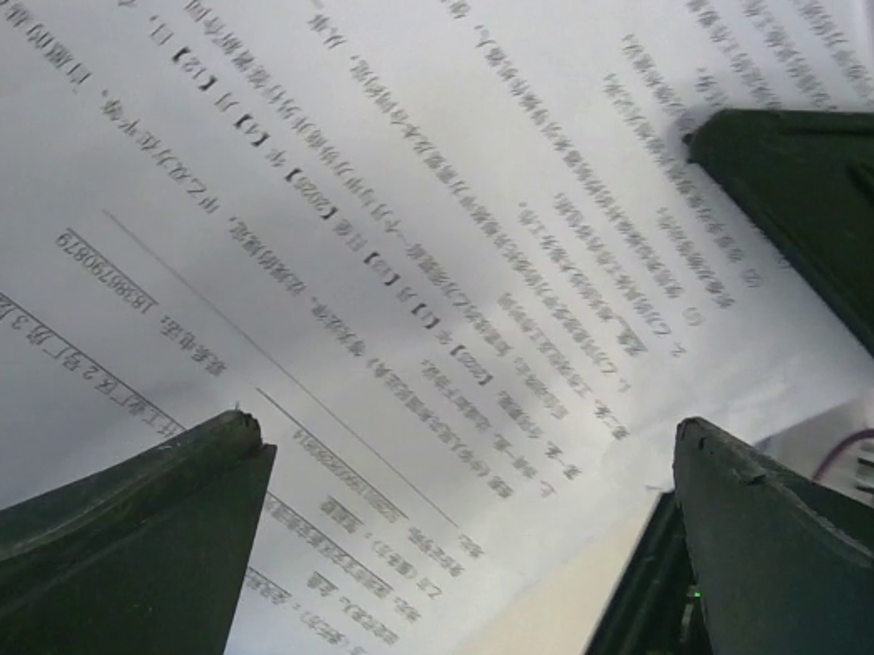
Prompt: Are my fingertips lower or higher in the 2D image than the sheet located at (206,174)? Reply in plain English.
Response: The fingertips are lower in the 2D image.

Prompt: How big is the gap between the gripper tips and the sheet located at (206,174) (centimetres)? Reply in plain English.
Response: Roughly 8.1 cm.

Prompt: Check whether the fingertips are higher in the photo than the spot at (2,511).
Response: Yes.

